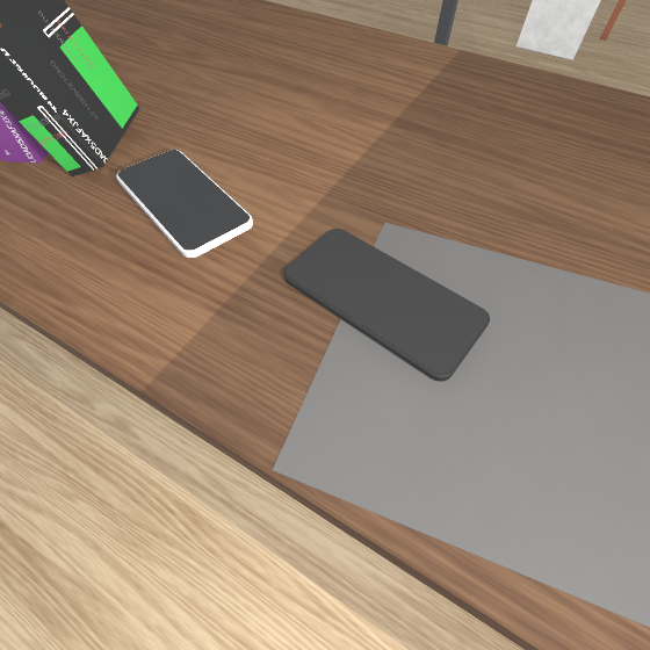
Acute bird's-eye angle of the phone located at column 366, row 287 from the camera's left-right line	39°
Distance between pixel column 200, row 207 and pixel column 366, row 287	0.170 meters
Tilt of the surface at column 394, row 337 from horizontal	1°
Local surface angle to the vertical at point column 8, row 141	0°
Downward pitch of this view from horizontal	56°
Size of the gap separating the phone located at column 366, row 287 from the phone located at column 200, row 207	0.059 meters
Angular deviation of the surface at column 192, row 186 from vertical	90°
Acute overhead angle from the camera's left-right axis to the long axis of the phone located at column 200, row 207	50°
